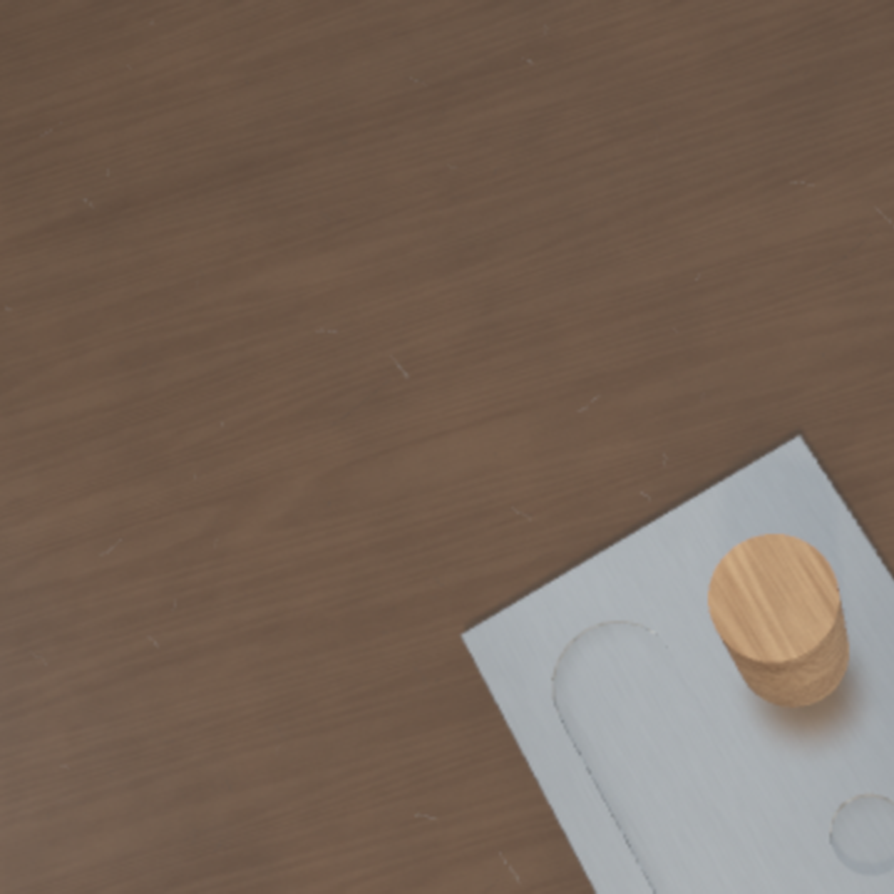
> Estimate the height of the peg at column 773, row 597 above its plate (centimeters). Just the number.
6.7
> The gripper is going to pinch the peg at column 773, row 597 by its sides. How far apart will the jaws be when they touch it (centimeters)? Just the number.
3.3
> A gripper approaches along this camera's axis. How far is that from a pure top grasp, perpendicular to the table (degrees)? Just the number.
25
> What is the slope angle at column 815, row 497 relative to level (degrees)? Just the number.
0
